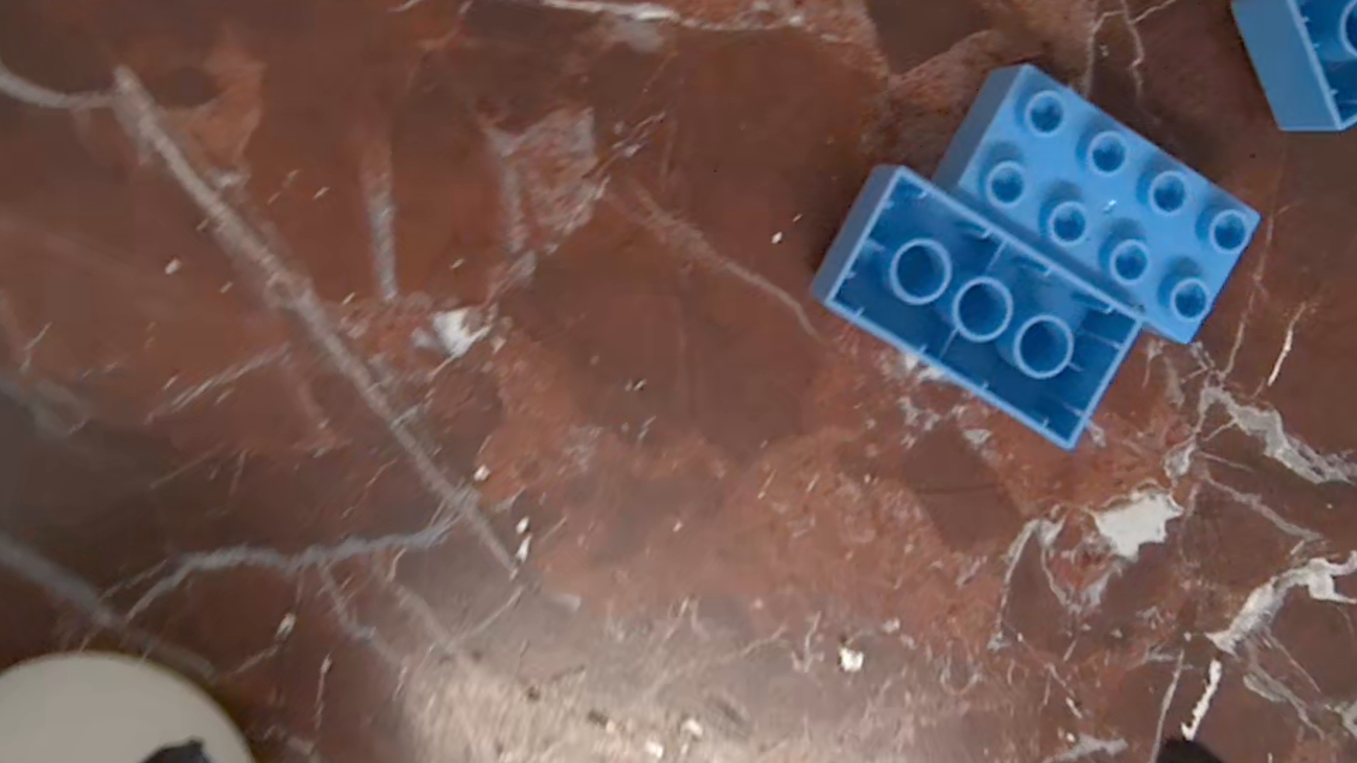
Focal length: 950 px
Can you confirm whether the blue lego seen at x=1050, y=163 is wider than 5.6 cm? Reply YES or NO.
NO
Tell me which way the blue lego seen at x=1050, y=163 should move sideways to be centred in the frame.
left
